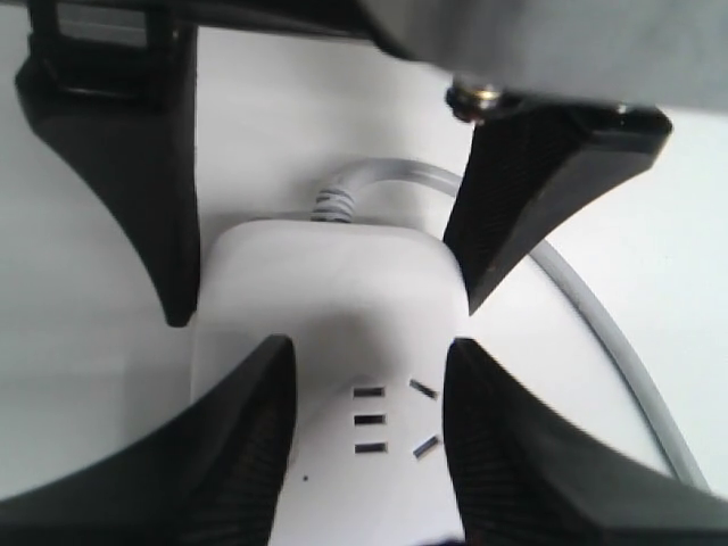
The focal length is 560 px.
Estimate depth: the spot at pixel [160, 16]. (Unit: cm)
9.6
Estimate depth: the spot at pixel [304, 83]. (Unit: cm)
19.4
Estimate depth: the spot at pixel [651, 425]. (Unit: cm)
18.7
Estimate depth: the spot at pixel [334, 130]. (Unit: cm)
19.2
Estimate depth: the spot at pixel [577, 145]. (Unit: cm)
11.1
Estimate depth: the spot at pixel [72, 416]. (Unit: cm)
14.2
